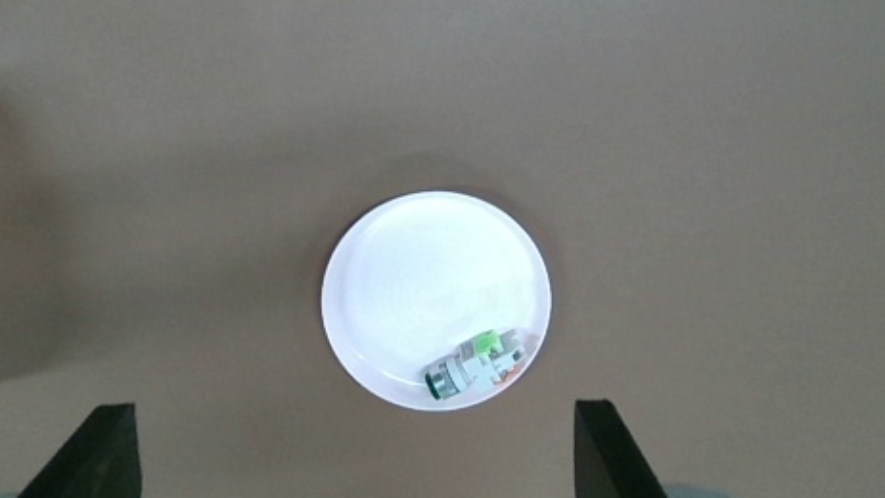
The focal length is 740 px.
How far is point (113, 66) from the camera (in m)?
0.59
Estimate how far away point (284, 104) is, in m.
0.59
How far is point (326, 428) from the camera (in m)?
0.63
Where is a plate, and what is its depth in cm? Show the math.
Position in the image: (435, 269)
Edges: (322, 301), (550, 301)
Apparent size = 550 − 322 = 228 px
Actual size ≈ 18.5 cm
Distance from the camera = focal length × actual size ÷ apparent size = 740 × 18.5 ÷ 228 = 60.0 cm
